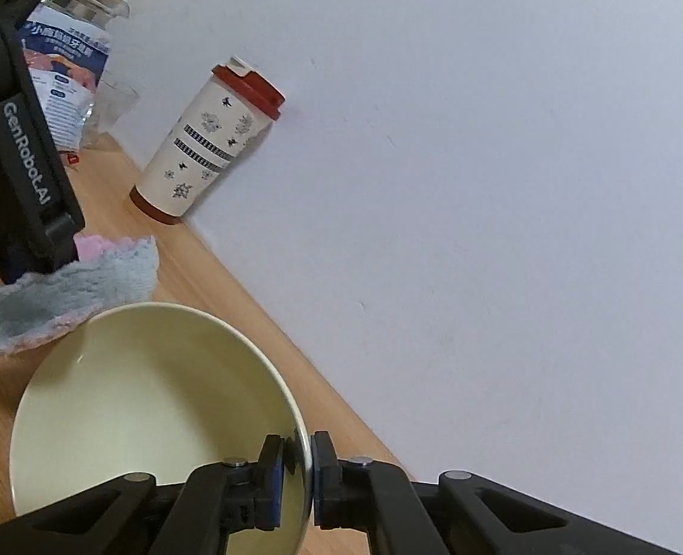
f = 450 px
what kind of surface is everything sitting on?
a light brown wooden surface

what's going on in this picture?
a black gripper is holding the rim of a pale yellow bowl on a wooden surface, with a cloth, a patterned tumbler and a plastic package nearby.

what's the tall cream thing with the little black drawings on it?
a tumbler with a lid

I need the actual distance from the spot at (417, 158) to the red lid at pixel (249, 91), not the on-screen one. In inches, please. Answer in a sentence.
I get 7.7 inches.

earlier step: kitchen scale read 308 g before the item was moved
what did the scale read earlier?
308 g

